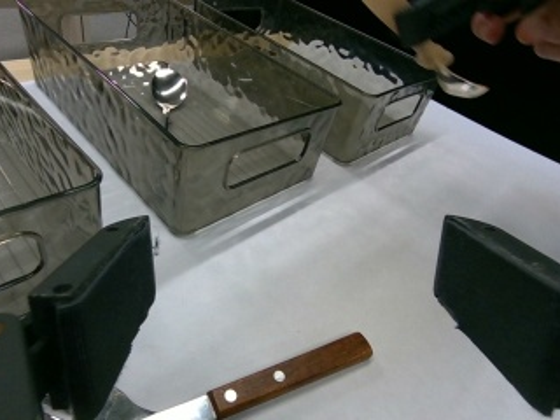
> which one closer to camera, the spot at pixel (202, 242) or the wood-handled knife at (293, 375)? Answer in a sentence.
When the spot at pixel (202, 242) and the wood-handled knife at (293, 375) are compared by distance to the camera, the closer is the wood-handled knife at (293, 375).
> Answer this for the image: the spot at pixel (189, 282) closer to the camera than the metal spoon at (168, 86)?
yes
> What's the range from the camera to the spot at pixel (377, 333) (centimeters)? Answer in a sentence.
Seen from the camera, the spot at pixel (377, 333) lies at a depth of 24.2 cm.
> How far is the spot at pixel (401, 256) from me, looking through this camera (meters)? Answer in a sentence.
The spot at pixel (401, 256) is at a depth of 0.301 m.
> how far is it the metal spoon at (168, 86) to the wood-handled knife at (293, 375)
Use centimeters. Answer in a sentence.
The segment joining the metal spoon at (168, 86) and the wood-handled knife at (293, 375) has a length of 29.5 cm.
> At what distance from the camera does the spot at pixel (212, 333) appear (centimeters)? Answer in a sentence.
The distance from the camera to the spot at pixel (212, 333) is 21.6 cm.
